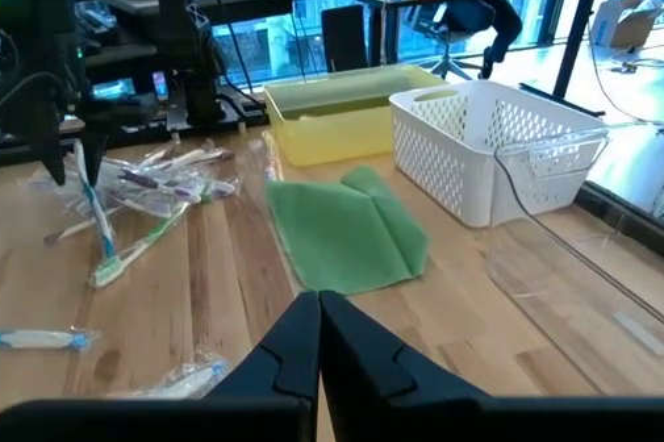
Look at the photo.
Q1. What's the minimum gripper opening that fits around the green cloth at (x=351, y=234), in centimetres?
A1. 12.8 centimeters.

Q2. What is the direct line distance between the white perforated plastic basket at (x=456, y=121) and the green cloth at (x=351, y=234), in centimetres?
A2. 26.0 centimeters.

